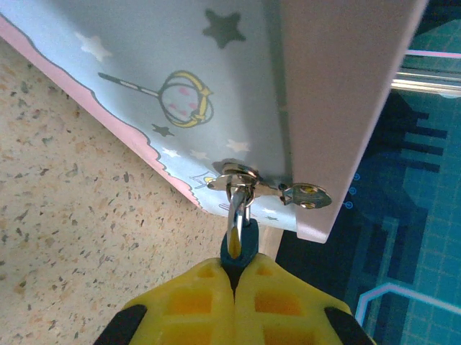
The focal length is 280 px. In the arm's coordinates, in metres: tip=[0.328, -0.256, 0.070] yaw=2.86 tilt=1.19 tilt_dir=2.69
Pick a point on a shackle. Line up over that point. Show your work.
Shackle: at (235, 208)
Spot straight below the gripper: (97, 225)
Gap right in the picture: about 0.006 m
Gap up in the picture: about 0.024 m
Picture right, in the arm's axes = (cos(yaw), sin(yaw)) = (cos(2.86), sin(2.86)) = (-0.961, 0.278)
Picture up, in the arm's axes = (-sin(yaw), cos(yaw)) = (-0.278, -0.961)
Move = gap right * picture right + gap up * picture up = 0.006 * (-0.961, 0.278) + 0.024 * (-0.278, -0.961) = (-0.012, -0.021) m
Target = tip + move = (0.328, -0.256) + (-0.012, -0.021) = (0.316, -0.277) m
Distance to move = sqrt((-0.012)^2 + (-0.021)^2) = 0.024 m
Lined up already (within 0.02 m)? 0.024 >= 0.02, so no
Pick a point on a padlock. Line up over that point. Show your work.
Padlock: at (238, 248)
Spot straight below the gripper: (97, 225)
Gap right in the picture: about -0.001 m
Gap up in the picture: about 0.014 m, ignoring height (the point only appears below the landing spot because of the viewpoint)
Picture right, in the arm's axes = (cos(yaw), sin(yaw)) = (cos(2.86), sin(2.86)) = (-0.961, 0.278)
Picture up, in the arm's axes = (-sin(yaw), cos(yaw)) = (-0.278, -0.961)
Move = gap right * picture right + gap up * picture up = -0.001 * (-0.961, 0.278) + 0.014 * (-0.278, -0.961) = (-0.003, -0.014) m
Target = tip + move = (0.328, -0.256) + (-0.003, -0.014) = (0.325, -0.270) m
Distance to move = sqrt((-0.003)^2 + (-0.014)^2) = 0.014 m
Lined up already (within 0.02 m)? 0.014 < 0.02, so yes
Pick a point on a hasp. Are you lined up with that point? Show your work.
Hasp: at (238, 175)
Spot straight below the gripper: (97, 225)
Gap right in the picture: about 0.014 m
Gap up in the picture: about 0.029 m
Picture right, in the arm's axes = (cos(yaw), sin(yaw)) = (cos(2.86), sin(2.86)) = (-0.961, 0.278)
Picture up, in the arm's axes = (-sin(yaw), cos(yaw)) = (-0.278, -0.961)
Move = gap right * picture right + gap up * picture up = 0.014 * (-0.961, 0.278) + 0.029 * (-0.278, -0.961) = (-0.022, -0.024) m
Target = tip + move = (0.328, -0.256) + (-0.022, -0.024) = (0.306, -0.280) m
Distance to move = sqrt((-0.022)^2 + (-0.024)^2) = 0.033 m
Lined up (within 0.02 m)? 0.033 >= 0.02, so no
